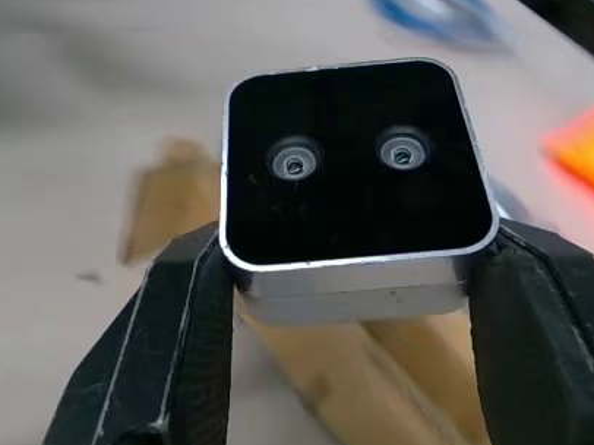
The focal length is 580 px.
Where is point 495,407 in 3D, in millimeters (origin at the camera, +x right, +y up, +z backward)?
(28, -26, -82)

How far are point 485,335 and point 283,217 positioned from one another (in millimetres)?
35

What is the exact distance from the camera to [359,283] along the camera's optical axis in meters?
0.091

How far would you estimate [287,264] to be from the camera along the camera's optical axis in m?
0.086

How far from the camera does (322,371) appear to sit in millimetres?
201

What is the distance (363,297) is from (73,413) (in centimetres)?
4.9

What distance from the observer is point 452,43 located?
481mm

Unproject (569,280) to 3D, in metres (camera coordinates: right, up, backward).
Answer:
(0.034, -0.007, -0.072)

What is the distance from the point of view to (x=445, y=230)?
0.283 ft

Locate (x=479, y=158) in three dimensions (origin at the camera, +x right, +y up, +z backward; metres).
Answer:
(0.029, 0.010, -0.092)

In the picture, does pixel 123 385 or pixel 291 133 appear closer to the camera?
pixel 123 385

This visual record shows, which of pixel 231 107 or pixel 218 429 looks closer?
pixel 218 429

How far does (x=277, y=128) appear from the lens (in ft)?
0.328

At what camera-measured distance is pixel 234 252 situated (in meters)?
0.088

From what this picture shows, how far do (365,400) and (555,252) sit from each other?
0.408 feet

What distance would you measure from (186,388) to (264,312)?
3.5 centimetres

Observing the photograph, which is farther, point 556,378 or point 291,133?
point 291,133

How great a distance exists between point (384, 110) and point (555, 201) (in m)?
0.324

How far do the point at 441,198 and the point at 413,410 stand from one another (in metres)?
0.115

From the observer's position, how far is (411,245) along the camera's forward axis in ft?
0.282

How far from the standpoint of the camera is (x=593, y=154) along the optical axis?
15.57 inches
